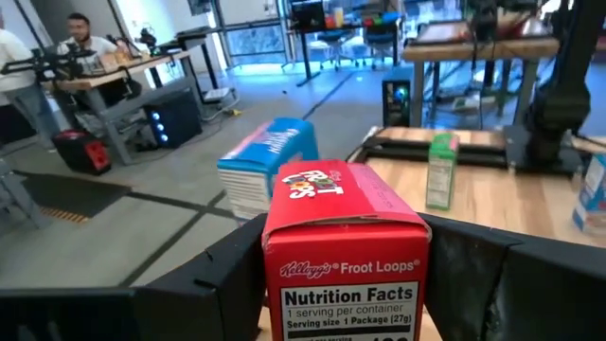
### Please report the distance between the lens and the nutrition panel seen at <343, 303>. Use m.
0.08 m.

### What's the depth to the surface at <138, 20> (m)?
3.43 m.

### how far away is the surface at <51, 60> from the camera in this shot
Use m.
2.22 m.

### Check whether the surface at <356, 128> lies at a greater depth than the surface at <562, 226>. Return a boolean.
True

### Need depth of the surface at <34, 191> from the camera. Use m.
2.65 m.

